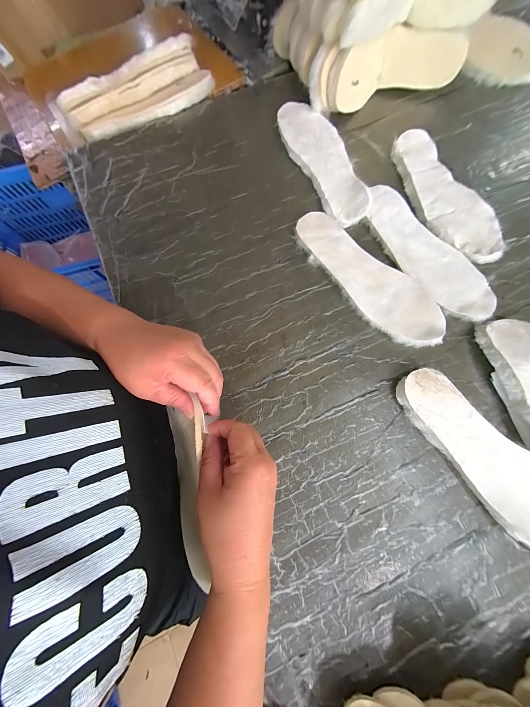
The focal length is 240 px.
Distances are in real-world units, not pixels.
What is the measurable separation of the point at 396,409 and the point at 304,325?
0.176 metres

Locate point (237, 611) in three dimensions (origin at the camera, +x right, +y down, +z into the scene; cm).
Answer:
(-1.9, 18.2, 16.7)

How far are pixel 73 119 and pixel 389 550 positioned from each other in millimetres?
860

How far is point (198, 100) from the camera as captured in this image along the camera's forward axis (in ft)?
1.530

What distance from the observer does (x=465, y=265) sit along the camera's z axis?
369 millimetres

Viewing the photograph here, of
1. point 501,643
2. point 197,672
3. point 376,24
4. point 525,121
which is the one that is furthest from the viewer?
point 525,121

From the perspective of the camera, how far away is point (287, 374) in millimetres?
345

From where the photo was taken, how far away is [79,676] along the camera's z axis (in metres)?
0.136

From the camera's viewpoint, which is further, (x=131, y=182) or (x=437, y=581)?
(x=131, y=182)

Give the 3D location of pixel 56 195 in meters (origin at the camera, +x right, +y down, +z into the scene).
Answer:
(-0.703, -0.533, 0.797)

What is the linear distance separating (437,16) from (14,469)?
0.797 m

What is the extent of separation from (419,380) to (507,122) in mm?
542

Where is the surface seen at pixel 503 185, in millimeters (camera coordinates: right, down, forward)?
(423, -298, 419)

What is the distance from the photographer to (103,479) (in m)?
0.179

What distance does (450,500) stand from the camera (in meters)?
0.301

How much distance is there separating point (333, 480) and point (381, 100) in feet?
2.288

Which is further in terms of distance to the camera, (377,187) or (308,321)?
(377,187)

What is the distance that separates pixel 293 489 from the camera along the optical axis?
1.005ft

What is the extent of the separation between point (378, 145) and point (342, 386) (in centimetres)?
46.1

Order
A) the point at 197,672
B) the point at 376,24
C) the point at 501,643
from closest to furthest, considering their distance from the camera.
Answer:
the point at 197,672, the point at 501,643, the point at 376,24

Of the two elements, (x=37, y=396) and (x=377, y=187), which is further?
(x=377, y=187)

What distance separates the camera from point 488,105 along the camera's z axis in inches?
17.90

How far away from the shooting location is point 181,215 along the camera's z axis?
0.413 metres
